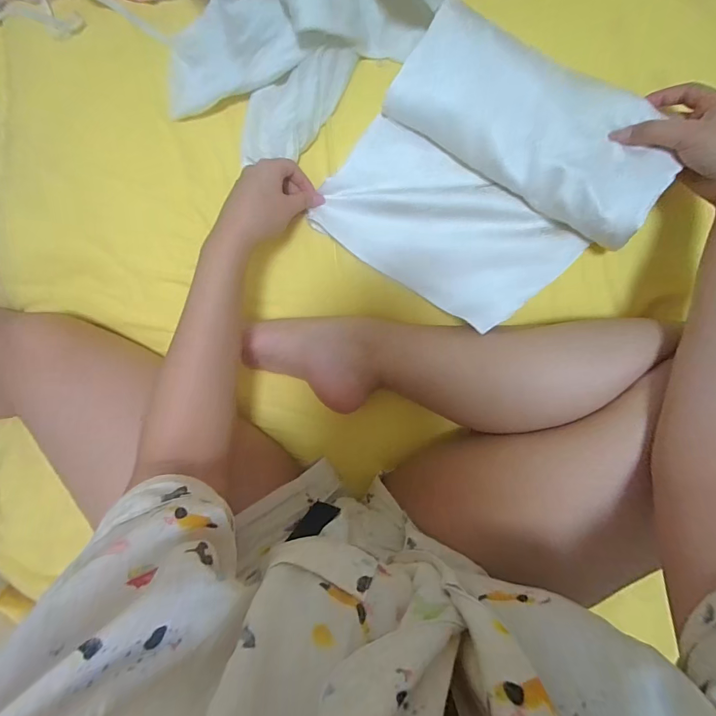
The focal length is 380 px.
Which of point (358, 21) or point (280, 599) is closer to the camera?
point (280, 599)

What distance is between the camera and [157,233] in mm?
475

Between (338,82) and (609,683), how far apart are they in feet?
1.754

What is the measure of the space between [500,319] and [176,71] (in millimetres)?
477

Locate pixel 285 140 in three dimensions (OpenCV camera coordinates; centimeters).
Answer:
(-8.0, -24.6, 41.4)

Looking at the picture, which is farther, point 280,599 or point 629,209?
point 629,209

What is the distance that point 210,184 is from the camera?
0.465m

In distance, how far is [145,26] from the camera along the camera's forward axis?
1.419ft

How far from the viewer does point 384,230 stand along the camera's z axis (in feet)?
1.407

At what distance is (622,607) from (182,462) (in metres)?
0.526

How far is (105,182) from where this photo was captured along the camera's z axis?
0.475 metres

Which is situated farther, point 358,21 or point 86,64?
point 86,64

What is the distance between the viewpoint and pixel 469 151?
0.374 metres

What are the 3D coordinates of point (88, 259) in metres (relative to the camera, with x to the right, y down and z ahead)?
(-0.340, -0.129, 0.494)

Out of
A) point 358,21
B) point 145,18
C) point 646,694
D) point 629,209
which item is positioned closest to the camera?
point 646,694

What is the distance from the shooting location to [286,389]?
526 millimetres

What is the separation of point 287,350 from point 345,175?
0.214 metres

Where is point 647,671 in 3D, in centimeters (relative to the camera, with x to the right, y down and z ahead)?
(15.6, 16.5, 21.2)

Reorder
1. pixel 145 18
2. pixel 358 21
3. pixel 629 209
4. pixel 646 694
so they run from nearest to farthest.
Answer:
pixel 646 694, pixel 629 209, pixel 358 21, pixel 145 18

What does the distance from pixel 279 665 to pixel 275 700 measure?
1.5 cm

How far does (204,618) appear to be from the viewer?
23.8cm

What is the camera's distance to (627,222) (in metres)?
0.337

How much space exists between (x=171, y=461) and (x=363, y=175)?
0.353 metres
